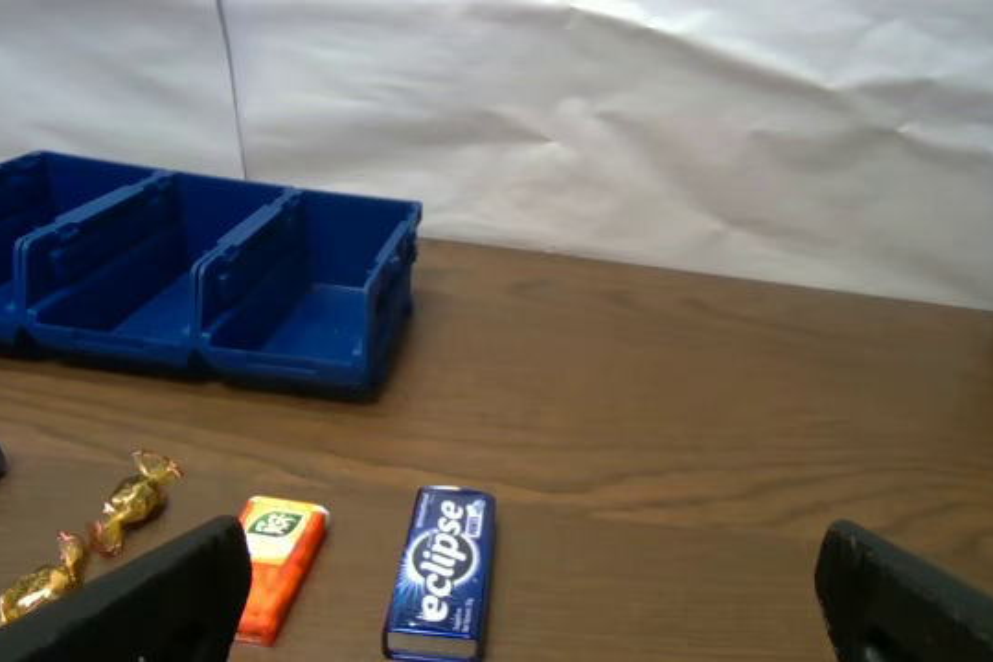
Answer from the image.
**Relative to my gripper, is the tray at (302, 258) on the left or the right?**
left

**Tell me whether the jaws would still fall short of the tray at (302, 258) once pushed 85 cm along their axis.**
no

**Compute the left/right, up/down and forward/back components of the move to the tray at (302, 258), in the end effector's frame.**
18.9 cm left, 9.3 cm down, 36.2 cm forward

